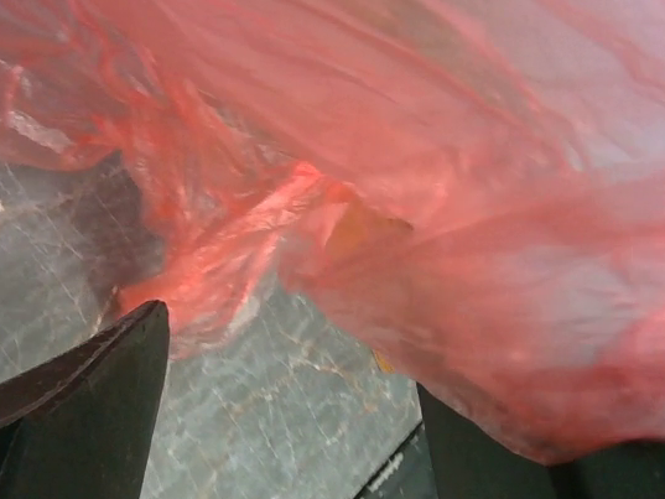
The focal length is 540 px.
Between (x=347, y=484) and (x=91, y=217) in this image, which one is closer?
(x=91, y=217)

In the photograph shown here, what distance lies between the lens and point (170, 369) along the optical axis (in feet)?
0.787

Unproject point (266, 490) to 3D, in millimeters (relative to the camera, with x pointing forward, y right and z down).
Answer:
(277, -35, 126)

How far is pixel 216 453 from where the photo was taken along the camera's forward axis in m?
0.253

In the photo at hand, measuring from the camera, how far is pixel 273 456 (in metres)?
0.284

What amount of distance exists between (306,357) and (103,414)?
232 mm

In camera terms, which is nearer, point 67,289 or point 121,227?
point 67,289

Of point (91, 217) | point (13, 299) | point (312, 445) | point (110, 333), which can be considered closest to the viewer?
point (110, 333)

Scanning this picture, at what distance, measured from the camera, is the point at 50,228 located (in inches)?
8.02

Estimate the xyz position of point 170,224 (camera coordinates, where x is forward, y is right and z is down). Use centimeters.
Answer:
(24.5, -7.6, -1.2)

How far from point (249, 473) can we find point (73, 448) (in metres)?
0.205

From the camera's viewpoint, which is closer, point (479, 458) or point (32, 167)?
point (479, 458)

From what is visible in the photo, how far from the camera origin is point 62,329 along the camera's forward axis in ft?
0.660

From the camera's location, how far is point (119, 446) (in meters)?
0.102

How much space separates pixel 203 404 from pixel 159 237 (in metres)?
0.082

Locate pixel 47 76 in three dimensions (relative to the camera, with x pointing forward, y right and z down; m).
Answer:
(0.192, -0.107, -0.065)

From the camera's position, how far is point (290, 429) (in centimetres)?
29.9

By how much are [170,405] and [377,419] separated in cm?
17.7

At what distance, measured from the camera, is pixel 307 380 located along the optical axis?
31.8 centimetres

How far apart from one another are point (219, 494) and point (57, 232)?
0.470ft

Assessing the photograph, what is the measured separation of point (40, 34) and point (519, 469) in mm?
199

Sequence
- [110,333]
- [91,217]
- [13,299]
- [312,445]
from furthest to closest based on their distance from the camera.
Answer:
1. [312,445]
2. [91,217]
3. [13,299]
4. [110,333]

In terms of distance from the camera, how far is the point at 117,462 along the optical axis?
10.0 centimetres
